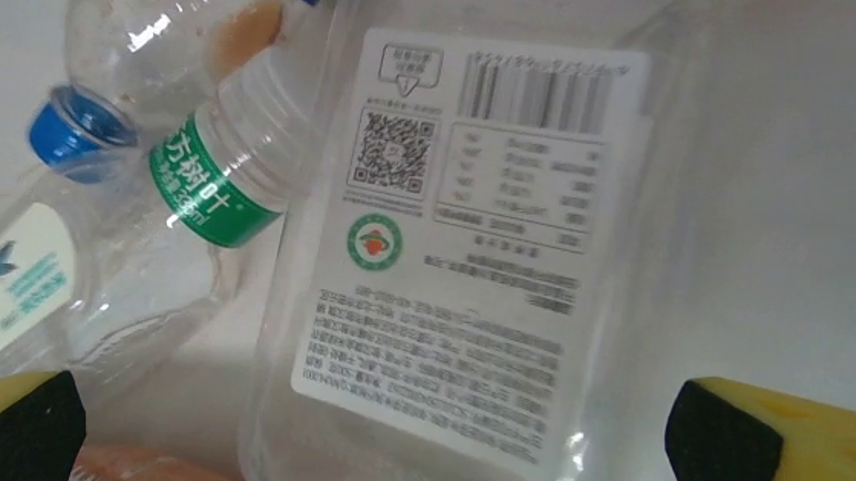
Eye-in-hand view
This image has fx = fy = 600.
- If y increases upward from the bottom of the image, is the y of the white-label bottle at <25, 282> minus the y of the green-banded bottle at <216, 187> positive or negative?
= negative
- Suppose the white-label bottle at <25, 282> slid a tiny bit right within the picture. Would its on-screen distance from the green-banded bottle at <216, 187> grow?
= no
- If the arm picks up the green-banded bottle at <216, 187> and sets it down on the white-label bottle at <25, 282>, is its sideways motion in the image leftward?
= yes
- Ranked by vertical place in the image, with rank 1 nearest the top edge, which of the green-banded bottle at <216, 187> or the white-label bottle at <25, 282> has the higher-numbered rank?
= the white-label bottle
